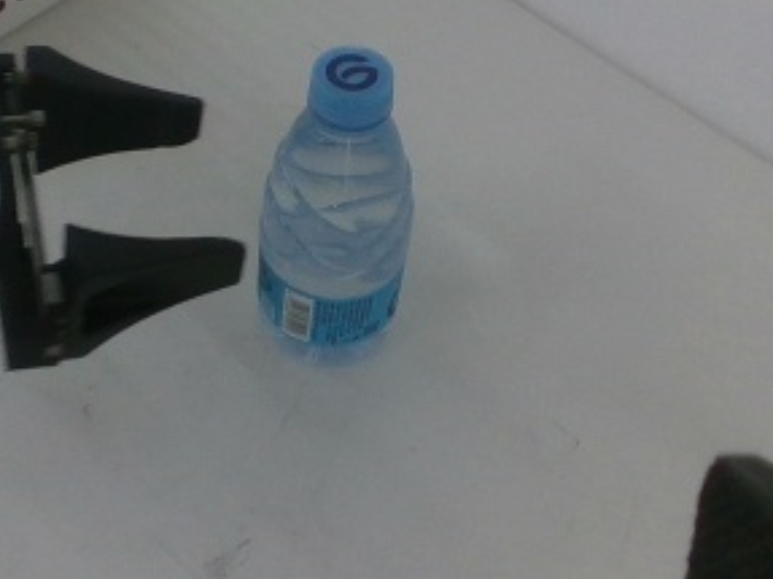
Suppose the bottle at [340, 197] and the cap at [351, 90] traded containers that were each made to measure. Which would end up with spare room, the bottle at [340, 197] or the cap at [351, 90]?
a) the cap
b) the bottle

a

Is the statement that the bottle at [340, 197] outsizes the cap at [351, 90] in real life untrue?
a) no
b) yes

a

